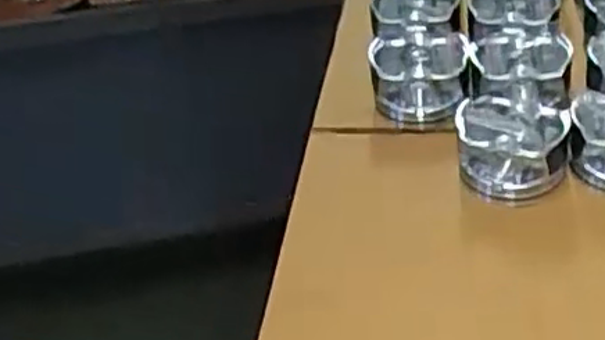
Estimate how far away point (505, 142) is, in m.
0.616
